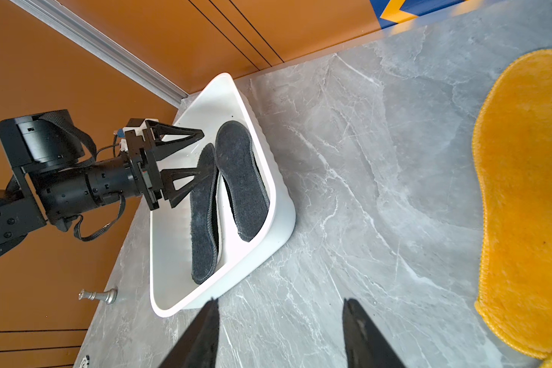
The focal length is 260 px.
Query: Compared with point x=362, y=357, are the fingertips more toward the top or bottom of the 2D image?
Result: Top.
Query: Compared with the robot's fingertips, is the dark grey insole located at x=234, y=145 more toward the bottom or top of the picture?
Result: Top.
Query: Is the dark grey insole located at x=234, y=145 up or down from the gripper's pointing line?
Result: Down.
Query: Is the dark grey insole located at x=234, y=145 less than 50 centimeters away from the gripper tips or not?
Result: Yes.
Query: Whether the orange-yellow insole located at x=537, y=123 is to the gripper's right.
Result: Yes.
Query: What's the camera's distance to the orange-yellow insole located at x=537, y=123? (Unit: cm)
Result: 22.7 centimeters.
